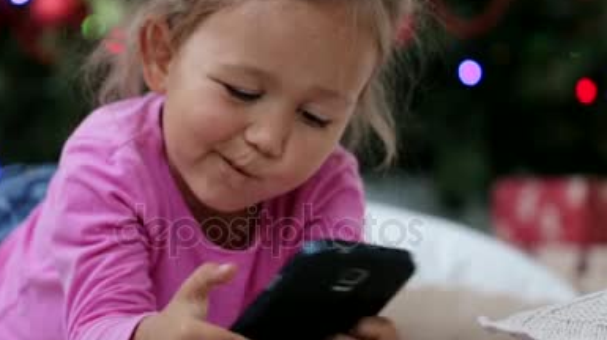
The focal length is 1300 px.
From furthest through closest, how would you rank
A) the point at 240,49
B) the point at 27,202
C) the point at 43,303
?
the point at 27,202
the point at 43,303
the point at 240,49

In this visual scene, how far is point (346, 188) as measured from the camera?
3.47 feet

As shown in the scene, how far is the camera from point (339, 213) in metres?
1.05

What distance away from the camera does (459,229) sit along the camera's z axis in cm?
160

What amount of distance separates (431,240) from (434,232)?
17mm

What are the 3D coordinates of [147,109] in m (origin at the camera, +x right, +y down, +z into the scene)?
(-0.12, -0.05, 1.02)

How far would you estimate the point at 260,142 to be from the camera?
88cm

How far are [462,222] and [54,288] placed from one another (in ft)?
5.18

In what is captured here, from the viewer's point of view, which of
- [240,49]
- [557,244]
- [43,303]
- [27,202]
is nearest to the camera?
[240,49]

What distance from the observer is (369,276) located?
0.75 m

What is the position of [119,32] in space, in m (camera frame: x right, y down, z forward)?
(-0.18, -0.13, 1.23)

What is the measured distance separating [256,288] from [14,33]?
159cm

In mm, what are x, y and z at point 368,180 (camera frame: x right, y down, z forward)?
(124, 20, 2506)

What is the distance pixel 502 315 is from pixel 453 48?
1125 mm

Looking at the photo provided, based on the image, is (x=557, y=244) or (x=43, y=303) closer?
(x=43, y=303)

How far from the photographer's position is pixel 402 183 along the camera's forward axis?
2.59m

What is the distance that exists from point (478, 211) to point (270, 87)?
5.73 feet

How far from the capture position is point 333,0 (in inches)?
35.9

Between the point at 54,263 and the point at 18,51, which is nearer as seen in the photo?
the point at 54,263

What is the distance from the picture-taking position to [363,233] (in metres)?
1.12

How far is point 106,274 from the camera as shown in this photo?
896 millimetres

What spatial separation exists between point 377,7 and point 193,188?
190mm

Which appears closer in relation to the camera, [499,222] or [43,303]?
[43,303]
